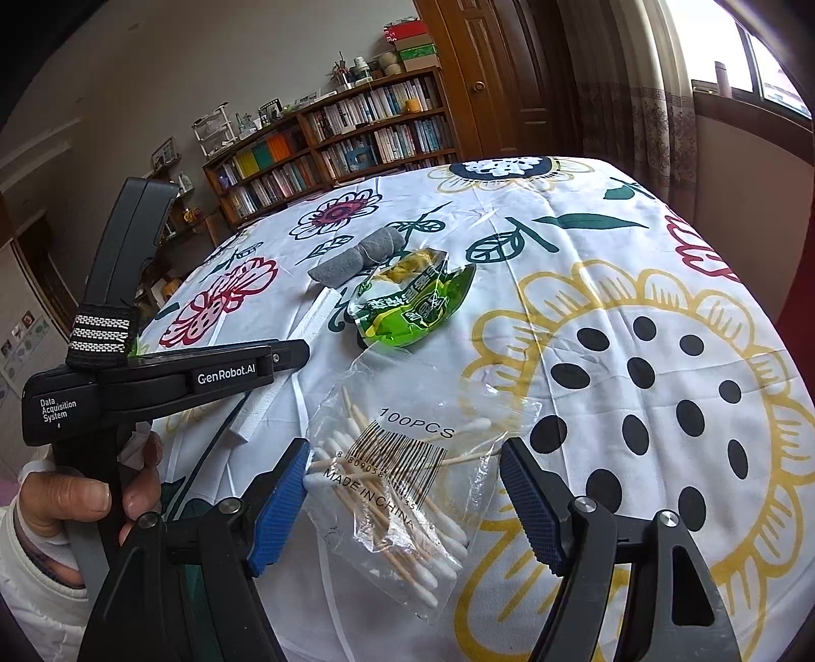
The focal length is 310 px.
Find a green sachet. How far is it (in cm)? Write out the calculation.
Pixel: (406, 300)
Endpoints: (357, 325), (473, 264)
Apparent size = √((473 - 357)² + (325 - 264)²) = 131 px
True size ≈ 8.5 cm
Depth = focal length · true size / apparent size = 310 · 8.5 / 131 = 20.1 cm
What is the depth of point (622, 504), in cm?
9.7
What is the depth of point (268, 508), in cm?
7.2
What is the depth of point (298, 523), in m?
0.131
